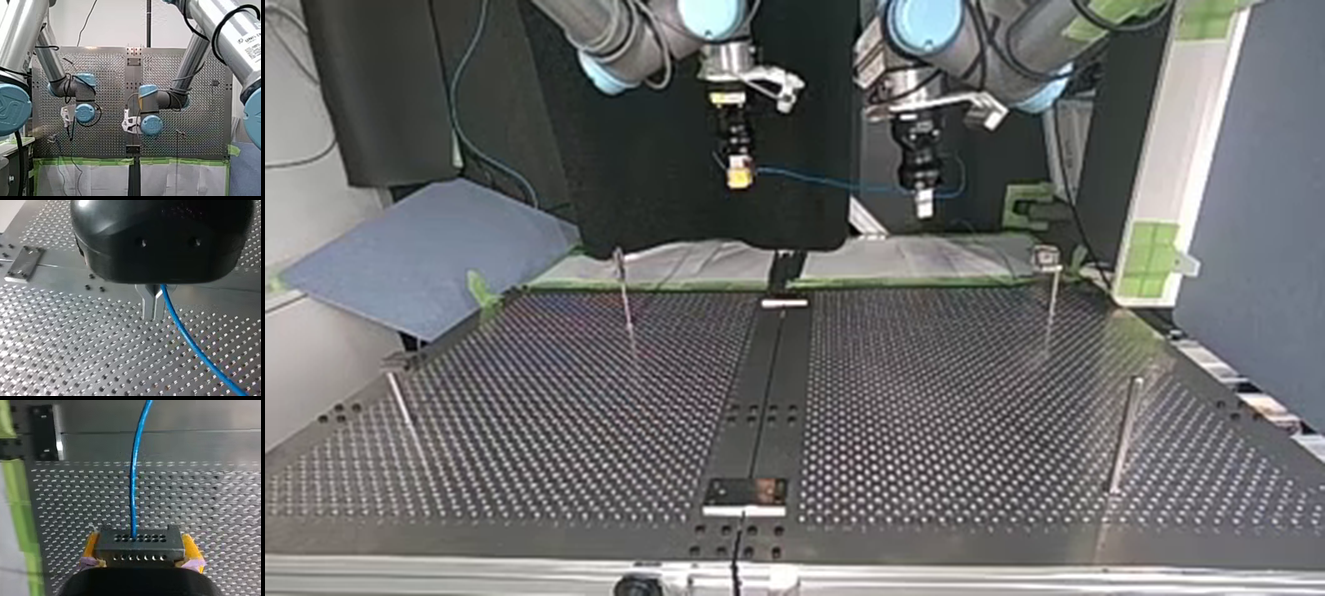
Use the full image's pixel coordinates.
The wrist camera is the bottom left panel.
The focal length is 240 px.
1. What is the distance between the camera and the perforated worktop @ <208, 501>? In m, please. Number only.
0.450
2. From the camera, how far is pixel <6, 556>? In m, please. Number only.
0.599
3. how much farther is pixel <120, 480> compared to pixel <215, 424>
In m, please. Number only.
0.067
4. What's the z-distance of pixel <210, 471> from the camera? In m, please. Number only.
0.433
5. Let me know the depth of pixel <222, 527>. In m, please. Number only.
0.461
